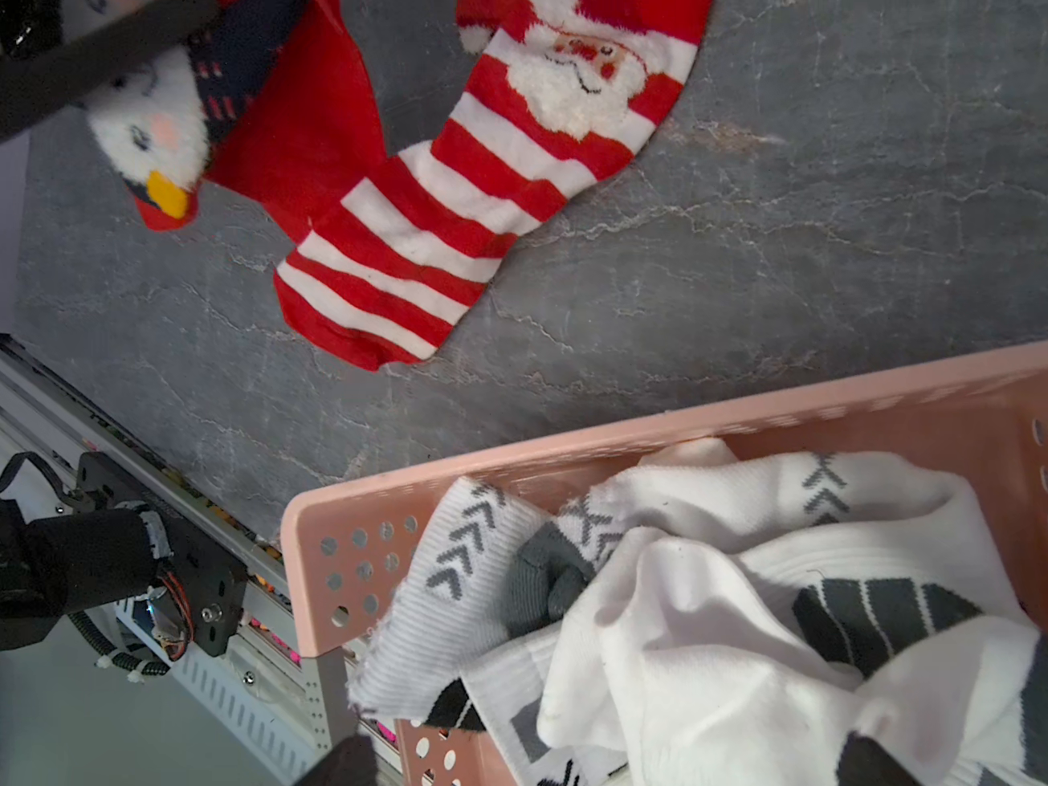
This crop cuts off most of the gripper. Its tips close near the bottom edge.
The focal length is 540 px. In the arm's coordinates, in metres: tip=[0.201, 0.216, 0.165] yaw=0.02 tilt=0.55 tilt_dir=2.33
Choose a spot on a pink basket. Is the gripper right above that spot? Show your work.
Pink basket: pixel (911, 389)
Spot straight below the gripper: (708, 613)
Offset right in the picture: about 0.052 m
Offset up in the picture: about 0.067 m
Picture right, in the arm's axes = (cos(yaw), sin(yaw)) = (cos(0.02), sin(0.02)) = (1.000, 0.020)
Picture up, in the arm's axes = (-sin(yaw), cos(yaw)) = (-0.020, 1.000)
Move = offset right * picture right + offset up * picture up = 0.052 * (1.000, 0.020) + 0.067 * (-0.020, 1.000) = (0.051, 0.068) m
Target = tip + move = (0.201, 0.216) + (0.051, 0.068) = (0.252, 0.284) m
Length of the move = sqrt(0.051^2 + 0.068^2) = 0.085 m
Lined up (within 0.02 m)? 0.085 >= 0.02, so no
